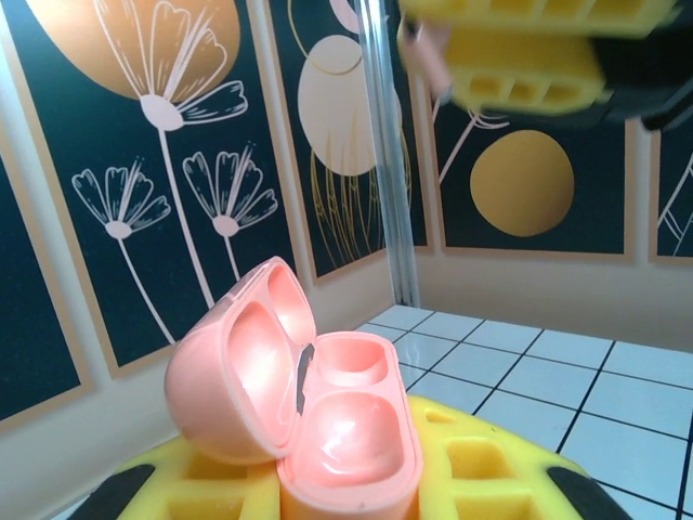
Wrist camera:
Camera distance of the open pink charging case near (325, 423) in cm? 7.0 cm
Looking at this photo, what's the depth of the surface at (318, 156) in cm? 75.6 cm
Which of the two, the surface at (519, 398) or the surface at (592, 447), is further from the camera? The surface at (519, 398)
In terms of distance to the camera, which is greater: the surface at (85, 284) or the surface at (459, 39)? The surface at (85, 284)
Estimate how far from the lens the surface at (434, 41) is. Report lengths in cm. 13.0 cm
